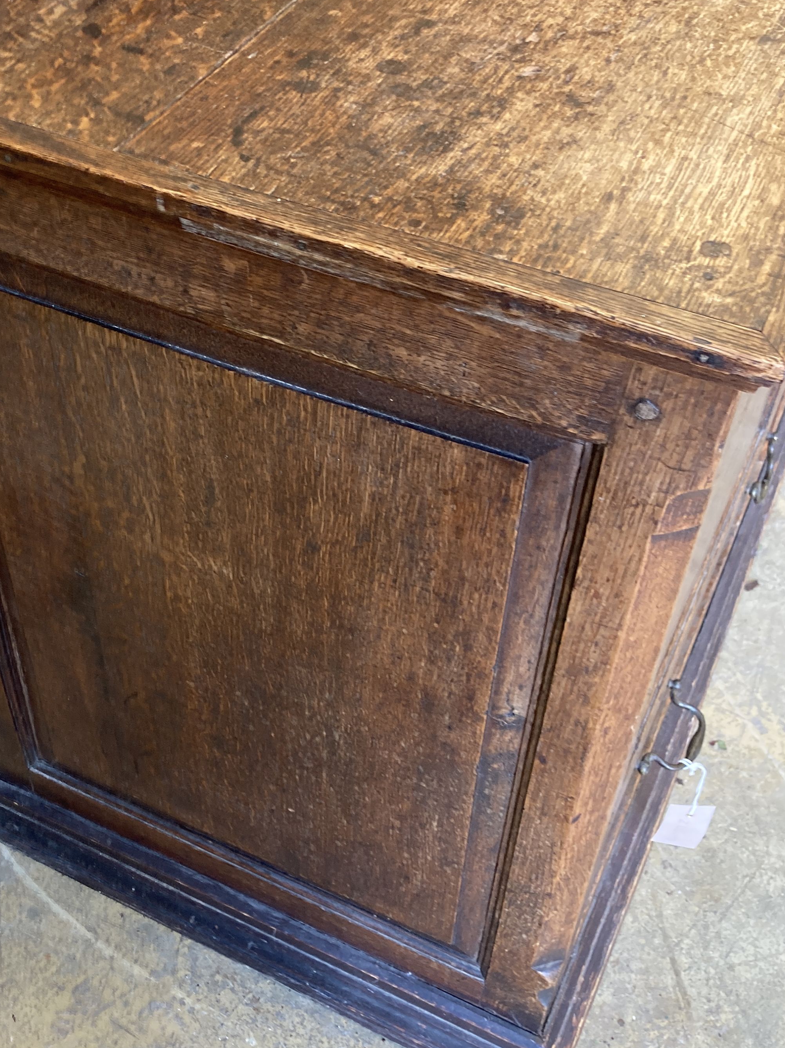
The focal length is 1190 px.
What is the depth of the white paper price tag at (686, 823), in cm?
140.6
